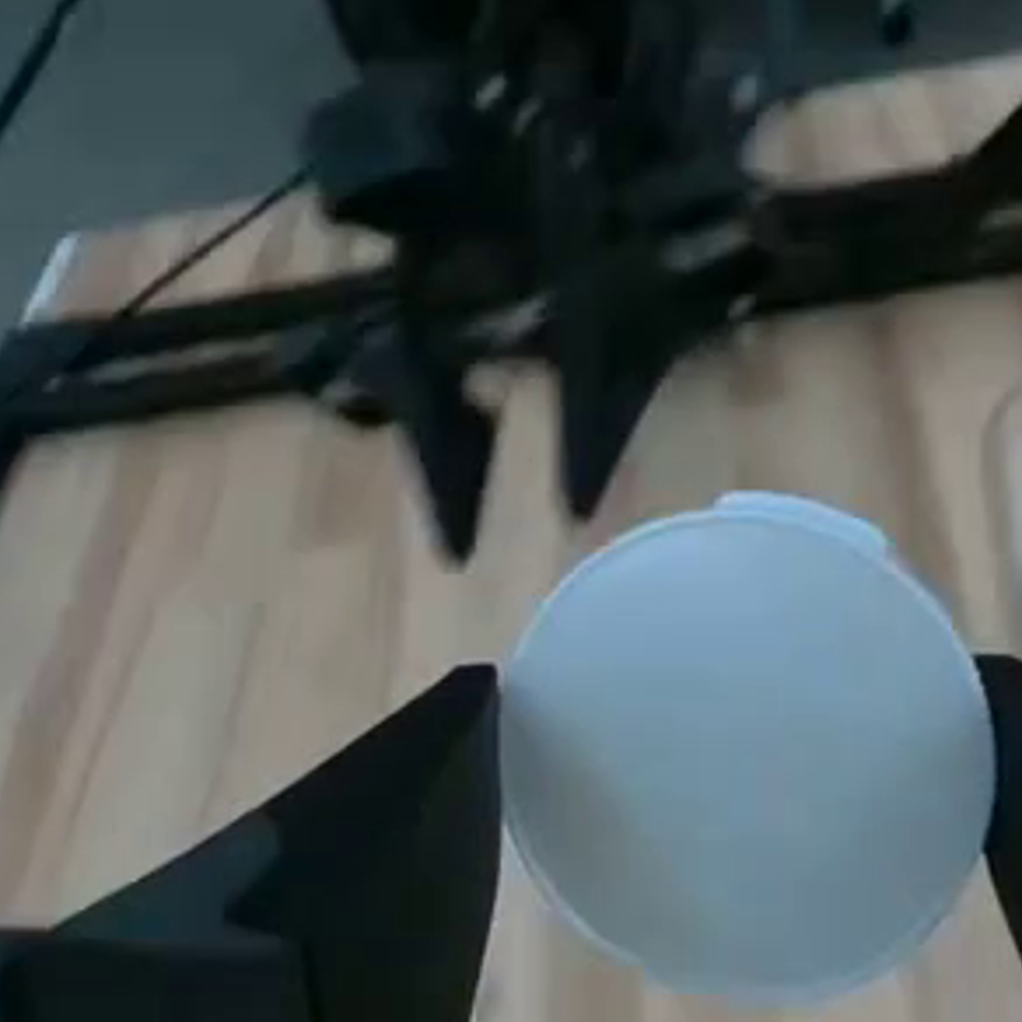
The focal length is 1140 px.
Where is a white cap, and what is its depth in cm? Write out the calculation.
Location: (743, 708)
Edges: (665, 518), (825, 997)
Span in pixels = sqrt((825 - 665)^2 + (997 - 518)^2) = 505 px
Physical span: about 4.4 cm
Depth = focal length * physical span / span in pixels = 1140 * 4.4 / 505 = 9.9 cm
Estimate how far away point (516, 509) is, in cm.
53.4
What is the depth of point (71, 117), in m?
2.77
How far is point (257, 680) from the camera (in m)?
0.50
